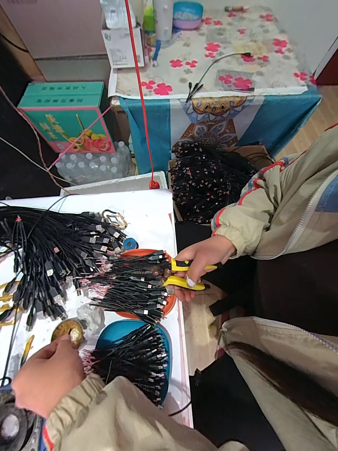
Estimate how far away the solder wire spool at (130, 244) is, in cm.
40.0
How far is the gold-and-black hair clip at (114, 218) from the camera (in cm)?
41.8
